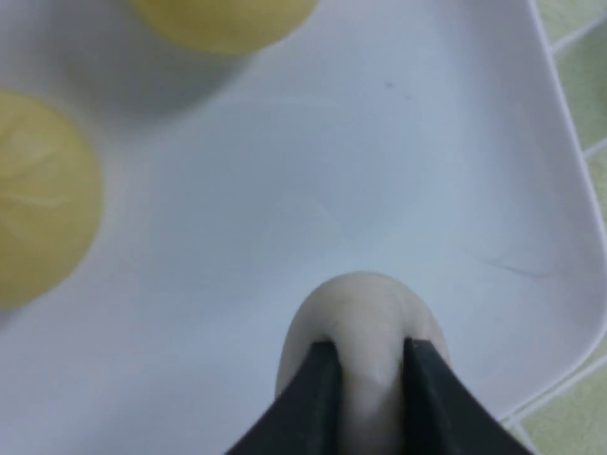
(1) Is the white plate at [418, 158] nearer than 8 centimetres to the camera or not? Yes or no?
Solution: no
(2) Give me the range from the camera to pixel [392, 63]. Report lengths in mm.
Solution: about 184 millimetres
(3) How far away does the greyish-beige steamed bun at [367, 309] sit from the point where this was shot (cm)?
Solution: about 11.4 centimetres
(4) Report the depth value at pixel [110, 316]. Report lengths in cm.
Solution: about 18.2 centimetres
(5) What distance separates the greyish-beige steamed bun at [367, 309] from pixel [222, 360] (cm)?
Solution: about 8.9 centimetres
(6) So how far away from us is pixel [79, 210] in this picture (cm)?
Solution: about 15.3 centimetres
